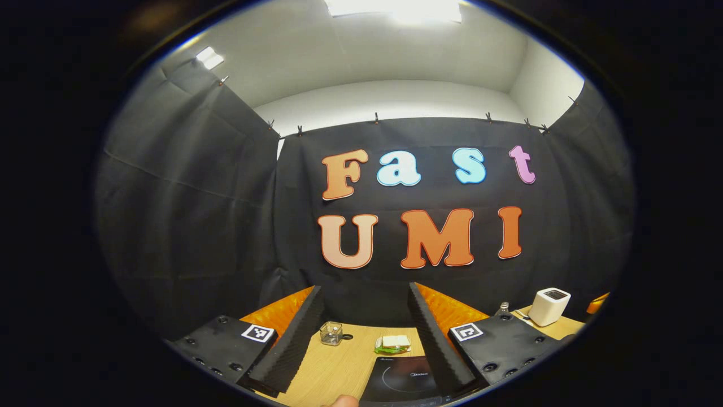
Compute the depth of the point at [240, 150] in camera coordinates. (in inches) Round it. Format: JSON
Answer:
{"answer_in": 28}
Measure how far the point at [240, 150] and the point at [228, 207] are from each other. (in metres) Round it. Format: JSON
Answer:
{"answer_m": 0.33}
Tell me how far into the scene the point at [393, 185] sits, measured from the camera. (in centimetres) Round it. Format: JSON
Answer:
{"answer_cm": 86}
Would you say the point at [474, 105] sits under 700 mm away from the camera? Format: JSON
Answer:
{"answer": false}
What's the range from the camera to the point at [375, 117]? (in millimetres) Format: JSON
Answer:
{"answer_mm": 980}
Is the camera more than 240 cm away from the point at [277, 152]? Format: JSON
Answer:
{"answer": false}
